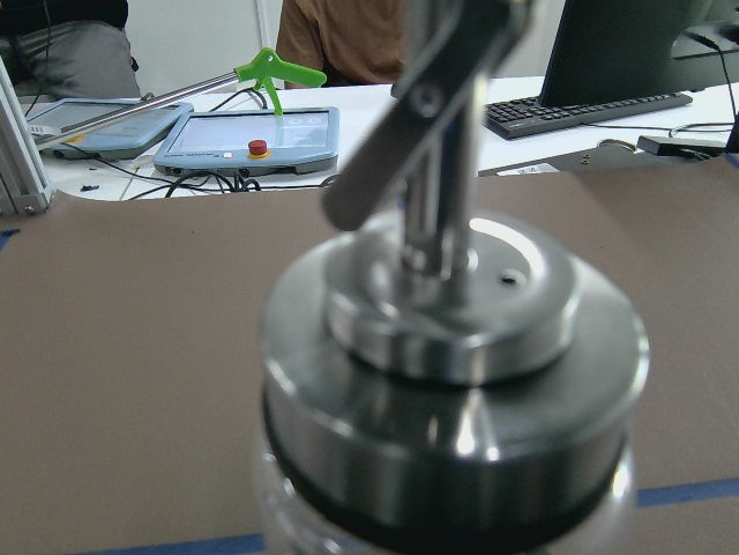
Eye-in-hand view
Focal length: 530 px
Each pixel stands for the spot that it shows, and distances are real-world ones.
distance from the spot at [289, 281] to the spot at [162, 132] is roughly 0.89 m
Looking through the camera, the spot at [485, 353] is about 0.12 m away.
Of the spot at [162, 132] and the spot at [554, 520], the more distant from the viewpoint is the spot at [162, 132].
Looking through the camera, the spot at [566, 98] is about 0.69 m away.
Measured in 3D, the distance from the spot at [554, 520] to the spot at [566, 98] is 0.66 m.
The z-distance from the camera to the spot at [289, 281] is 0.16 m.
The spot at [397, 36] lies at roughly 1.32 m from the camera.
